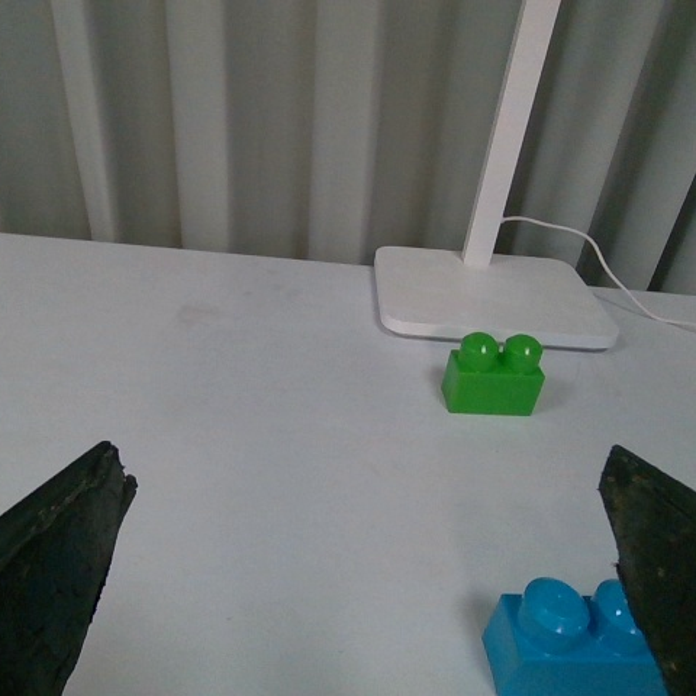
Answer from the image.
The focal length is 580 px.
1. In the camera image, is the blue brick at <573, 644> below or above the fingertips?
Below.
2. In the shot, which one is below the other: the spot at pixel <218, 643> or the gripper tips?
The spot at pixel <218, 643>.
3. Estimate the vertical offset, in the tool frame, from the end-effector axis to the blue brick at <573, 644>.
15.8 centimeters down.
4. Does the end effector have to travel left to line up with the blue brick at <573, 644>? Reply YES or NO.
NO
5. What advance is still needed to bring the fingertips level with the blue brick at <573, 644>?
Approximately 6.9 centimeters.
